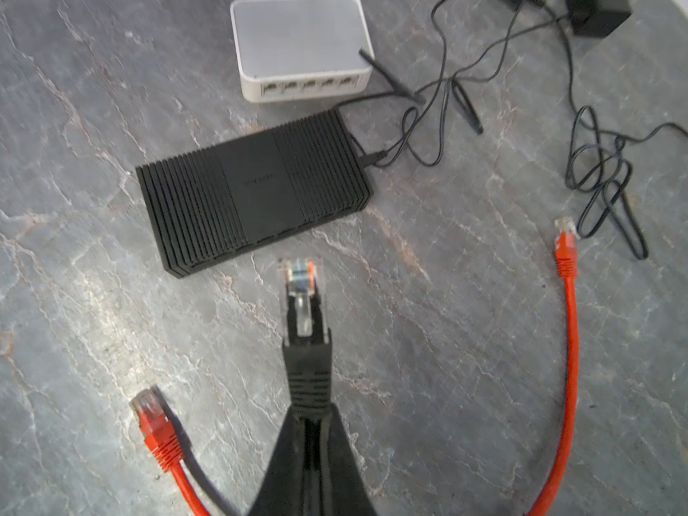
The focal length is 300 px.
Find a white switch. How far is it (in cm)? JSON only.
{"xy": [298, 45], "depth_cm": 22.5}
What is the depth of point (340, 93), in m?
0.244
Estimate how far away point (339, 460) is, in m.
0.068
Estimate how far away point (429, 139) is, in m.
0.246
